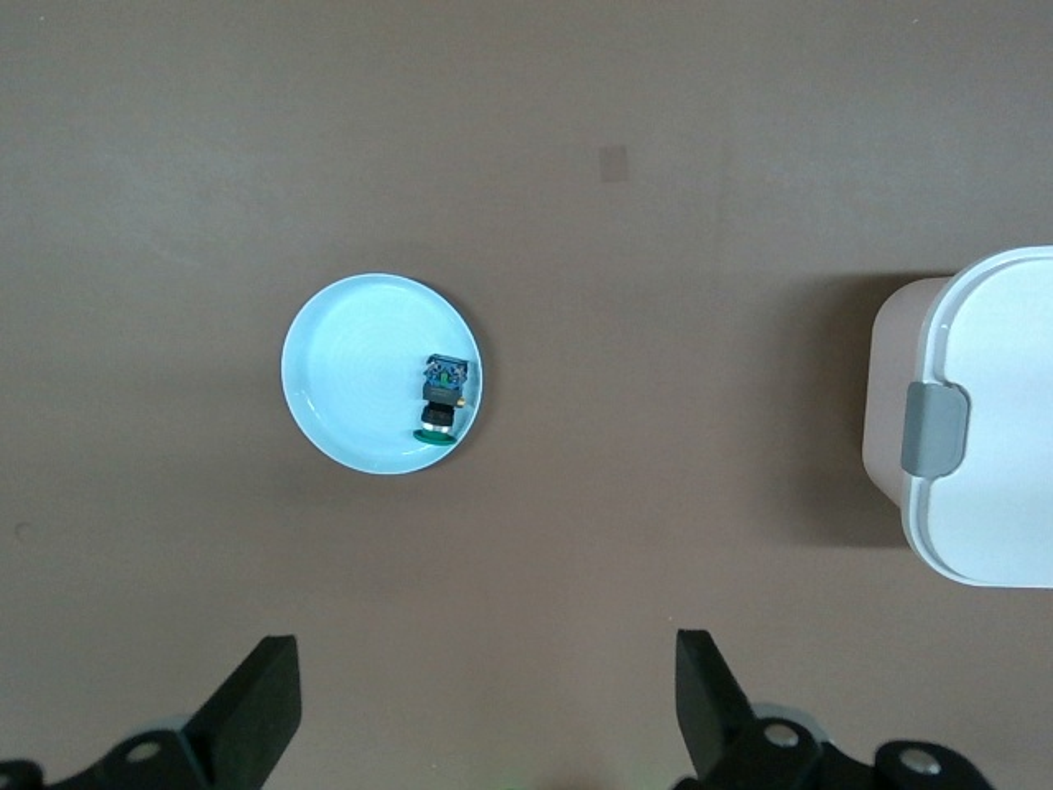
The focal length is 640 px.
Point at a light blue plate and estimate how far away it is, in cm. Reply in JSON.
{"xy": [359, 341], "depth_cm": 58.9}
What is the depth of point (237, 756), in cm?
11.8
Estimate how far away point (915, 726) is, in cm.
64.0
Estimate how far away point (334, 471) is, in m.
0.619
